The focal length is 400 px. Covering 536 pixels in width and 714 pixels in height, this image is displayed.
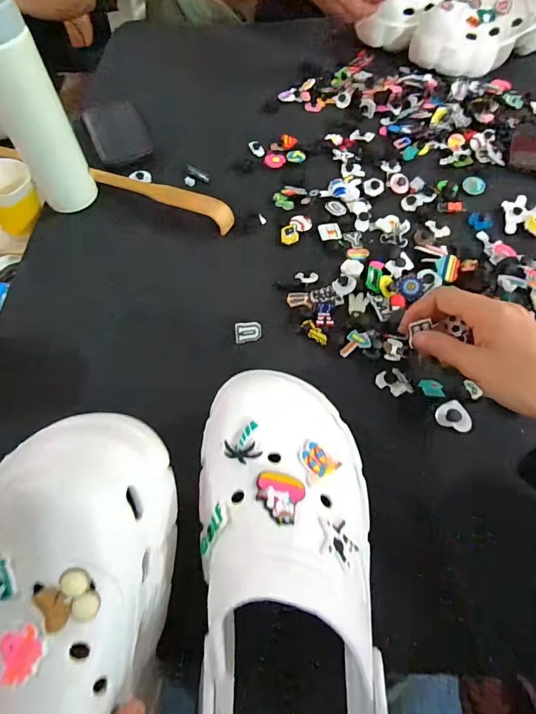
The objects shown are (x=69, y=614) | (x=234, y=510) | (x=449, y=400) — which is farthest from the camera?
(x=449, y=400)

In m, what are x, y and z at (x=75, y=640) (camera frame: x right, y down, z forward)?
(-0.090, 0.132, 0.192)

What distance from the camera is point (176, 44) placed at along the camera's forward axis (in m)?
0.708

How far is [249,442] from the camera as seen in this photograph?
25.5cm

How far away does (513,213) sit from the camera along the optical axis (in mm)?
484

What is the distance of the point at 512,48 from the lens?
62.7cm

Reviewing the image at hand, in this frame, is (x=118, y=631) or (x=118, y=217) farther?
(x=118, y=217)

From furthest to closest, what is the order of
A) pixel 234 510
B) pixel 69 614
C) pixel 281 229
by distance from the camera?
pixel 281 229 > pixel 234 510 > pixel 69 614

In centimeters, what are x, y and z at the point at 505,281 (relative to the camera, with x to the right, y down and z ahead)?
(24.2, -7.9, 42.1)

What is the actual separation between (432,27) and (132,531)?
2.522ft

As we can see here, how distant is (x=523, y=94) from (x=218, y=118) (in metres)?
0.467

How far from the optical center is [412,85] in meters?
0.587

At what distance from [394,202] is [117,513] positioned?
0.459 meters

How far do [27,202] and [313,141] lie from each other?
0.395m

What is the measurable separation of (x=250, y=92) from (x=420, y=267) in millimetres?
414

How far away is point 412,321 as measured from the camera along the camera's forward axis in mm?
336

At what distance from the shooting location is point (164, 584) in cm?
24.6

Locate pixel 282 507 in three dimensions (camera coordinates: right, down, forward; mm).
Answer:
(7, 84, 231)

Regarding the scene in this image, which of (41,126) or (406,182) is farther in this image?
(406,182)

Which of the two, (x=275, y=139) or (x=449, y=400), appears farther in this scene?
(x=275, y=139)

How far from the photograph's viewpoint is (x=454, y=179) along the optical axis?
0.510 meters

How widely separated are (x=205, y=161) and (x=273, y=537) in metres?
0.487

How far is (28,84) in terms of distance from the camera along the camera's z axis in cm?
36.2
